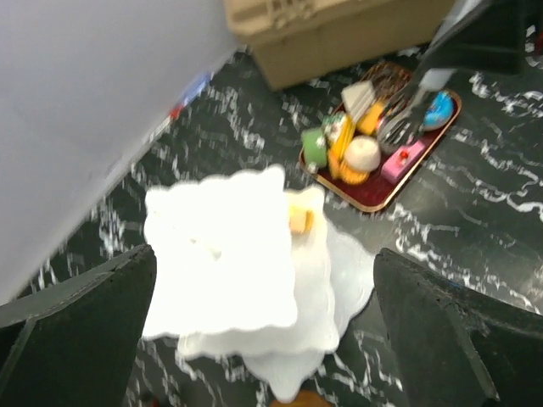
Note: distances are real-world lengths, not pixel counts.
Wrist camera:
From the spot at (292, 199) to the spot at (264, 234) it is 14 centimeters.
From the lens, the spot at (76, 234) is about 72 centimeters away.
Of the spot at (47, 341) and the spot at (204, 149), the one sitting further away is the spot at (204, 149).
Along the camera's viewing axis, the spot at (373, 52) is 64 centimeters out.
